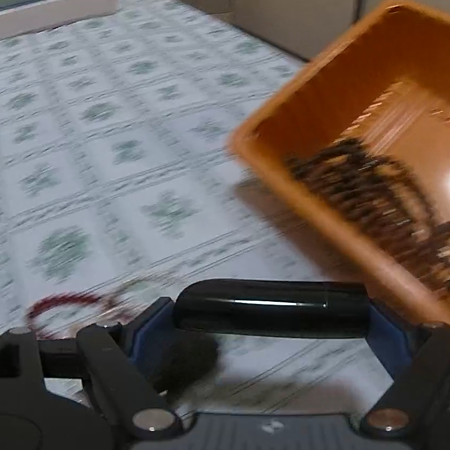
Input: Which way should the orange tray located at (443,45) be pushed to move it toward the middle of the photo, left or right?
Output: Left
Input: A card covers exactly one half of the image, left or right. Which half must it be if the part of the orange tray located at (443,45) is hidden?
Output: Right
